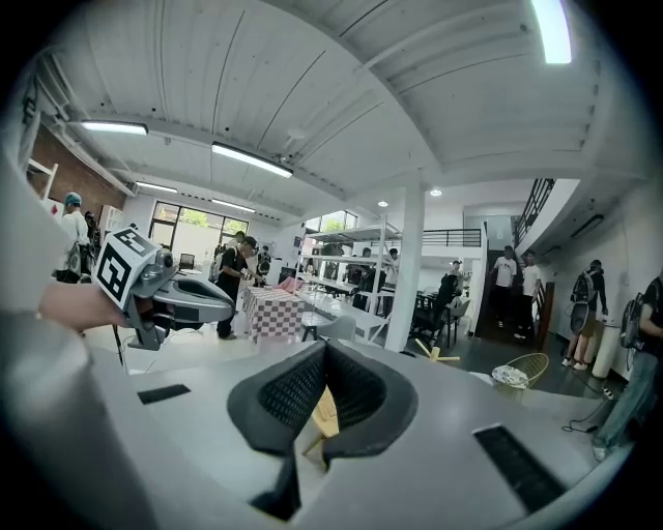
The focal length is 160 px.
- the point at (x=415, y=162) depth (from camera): 1.9 m
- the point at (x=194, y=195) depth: 4.0 m
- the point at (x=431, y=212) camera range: 7.1 m
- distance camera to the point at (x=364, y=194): 2.8 m
